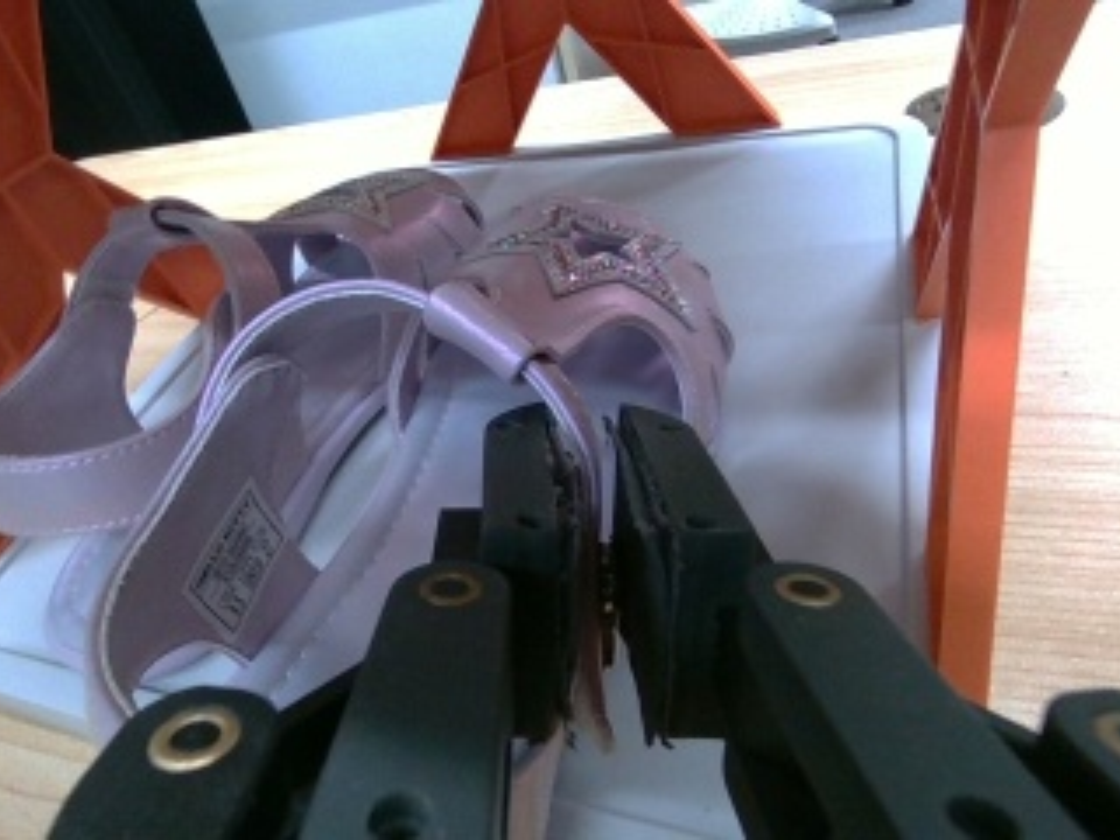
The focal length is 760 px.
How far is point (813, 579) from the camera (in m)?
0.07
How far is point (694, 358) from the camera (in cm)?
14.1
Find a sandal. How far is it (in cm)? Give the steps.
Location: (575, 306)
Opposite edges: (107, 594), (710, 282)
Span in pixels = √((710 − 107)² + (594 − 282)²) = 679 px
True span ≈ 12.3 cm
Depth = focal length × true span / span in pixels = 760 × 12.3 / 679 = 13.8 cm
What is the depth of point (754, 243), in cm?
23.2
